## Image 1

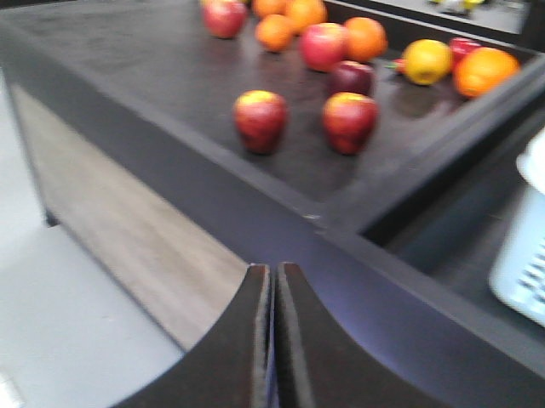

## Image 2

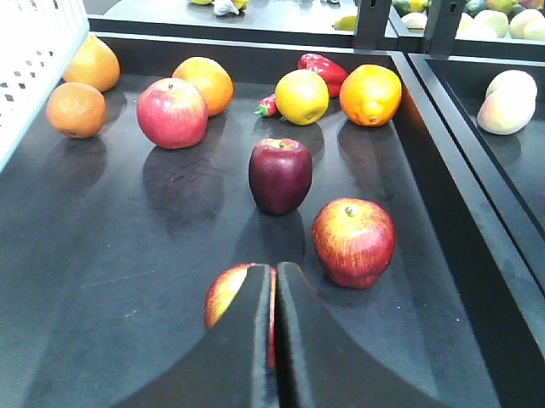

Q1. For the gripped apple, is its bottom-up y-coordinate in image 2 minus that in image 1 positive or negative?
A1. negative

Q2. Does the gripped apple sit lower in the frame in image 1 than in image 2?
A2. no

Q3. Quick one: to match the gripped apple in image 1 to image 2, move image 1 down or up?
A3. down

